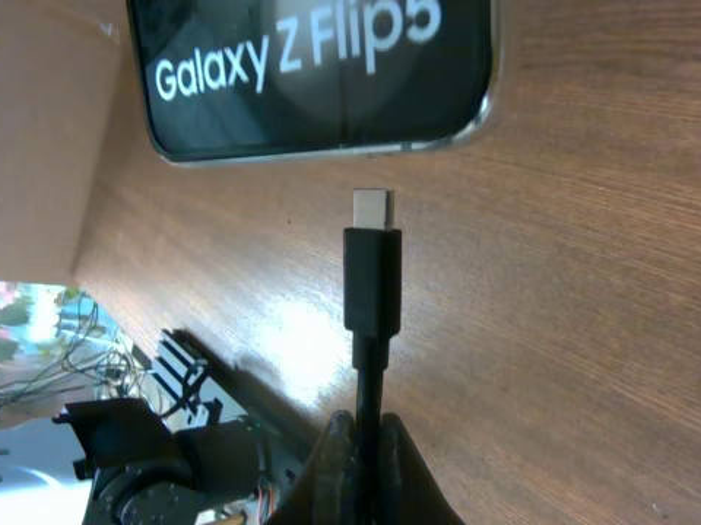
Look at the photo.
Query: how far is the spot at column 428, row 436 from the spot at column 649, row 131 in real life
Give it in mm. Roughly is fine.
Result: Just about 232 mm.
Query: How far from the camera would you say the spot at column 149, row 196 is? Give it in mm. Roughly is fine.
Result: I'd say 633 mm.
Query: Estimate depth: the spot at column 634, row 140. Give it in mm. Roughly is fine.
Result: It's roughly 255 mm from the lens.
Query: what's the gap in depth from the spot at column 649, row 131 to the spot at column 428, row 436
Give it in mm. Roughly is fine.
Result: The spot at column 428, row 436 sits 72 mm further back.
